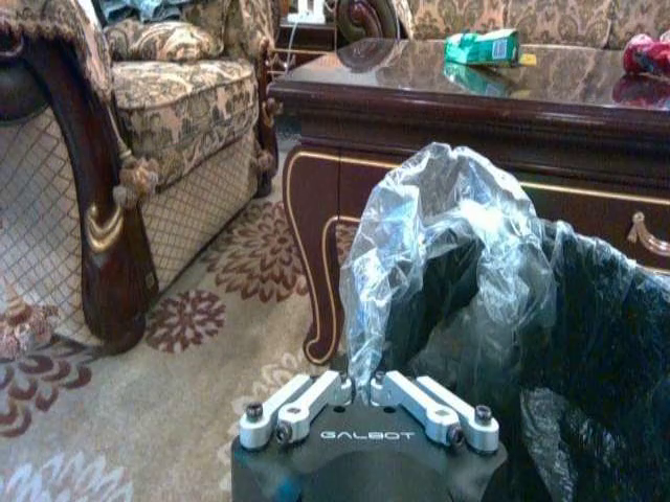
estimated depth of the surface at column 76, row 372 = 835 millimeters.
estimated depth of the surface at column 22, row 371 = 834 millimeters.
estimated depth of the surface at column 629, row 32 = 1826 millimeters.
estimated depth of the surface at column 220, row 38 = 1221 millimeters.
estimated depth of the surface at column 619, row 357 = 208 millimeters.
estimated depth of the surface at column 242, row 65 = 1174 millimeters.
